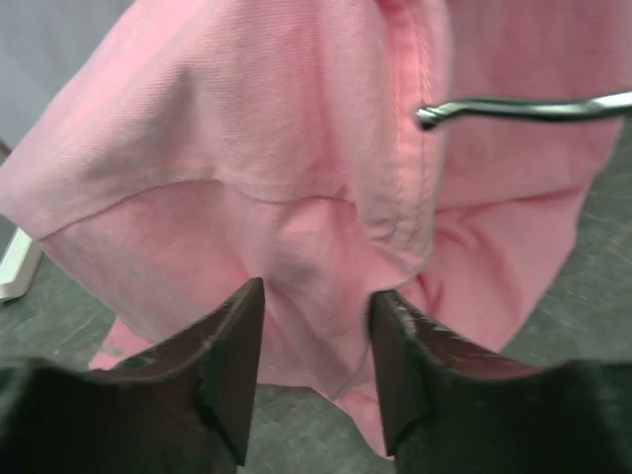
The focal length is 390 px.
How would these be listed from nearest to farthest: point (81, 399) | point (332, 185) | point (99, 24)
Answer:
point (81, 399), point (332, 185), point (99, 24)

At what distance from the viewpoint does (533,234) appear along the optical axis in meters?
0.286

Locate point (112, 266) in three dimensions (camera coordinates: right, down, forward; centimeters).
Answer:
(-8.6, 1.2, 15.7)

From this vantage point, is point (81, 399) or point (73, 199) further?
point (73, 199)

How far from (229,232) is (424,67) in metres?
0.091

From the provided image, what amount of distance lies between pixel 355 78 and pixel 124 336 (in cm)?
30.9

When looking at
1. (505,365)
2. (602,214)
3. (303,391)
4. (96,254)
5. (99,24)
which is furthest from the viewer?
(99,24)

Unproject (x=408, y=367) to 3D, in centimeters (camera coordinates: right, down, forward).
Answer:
(1.9, 2.9, 8.4)

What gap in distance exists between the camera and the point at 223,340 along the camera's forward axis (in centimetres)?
8.8

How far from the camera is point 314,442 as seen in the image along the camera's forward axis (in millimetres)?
242

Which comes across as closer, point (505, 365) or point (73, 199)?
point (505, 365)

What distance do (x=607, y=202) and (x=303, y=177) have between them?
300 mm

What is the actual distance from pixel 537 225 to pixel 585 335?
0.085 metres

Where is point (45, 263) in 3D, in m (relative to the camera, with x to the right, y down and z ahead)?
(-0.320, 0.031, 0.442)

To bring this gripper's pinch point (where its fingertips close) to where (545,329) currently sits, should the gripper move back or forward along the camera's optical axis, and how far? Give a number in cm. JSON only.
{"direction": "forward", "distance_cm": 10.5}

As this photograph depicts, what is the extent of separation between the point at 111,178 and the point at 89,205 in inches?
0.64

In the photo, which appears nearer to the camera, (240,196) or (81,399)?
(81,399)

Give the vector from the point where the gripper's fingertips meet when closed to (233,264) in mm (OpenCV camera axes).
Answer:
(-34, -8, 11)

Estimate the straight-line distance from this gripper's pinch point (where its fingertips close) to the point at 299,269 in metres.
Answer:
0.017

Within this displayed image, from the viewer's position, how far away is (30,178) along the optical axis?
0.141 meters

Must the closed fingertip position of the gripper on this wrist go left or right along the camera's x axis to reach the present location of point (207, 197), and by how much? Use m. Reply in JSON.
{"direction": "left", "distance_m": 0.040}

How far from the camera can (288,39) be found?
106mm

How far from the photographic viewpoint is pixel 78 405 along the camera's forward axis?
4.0 cm

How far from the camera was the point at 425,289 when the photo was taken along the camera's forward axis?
0.927ft

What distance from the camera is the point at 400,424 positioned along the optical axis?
93 mm

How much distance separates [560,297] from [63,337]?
421 mm

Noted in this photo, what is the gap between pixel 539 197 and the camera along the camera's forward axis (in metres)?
0.292
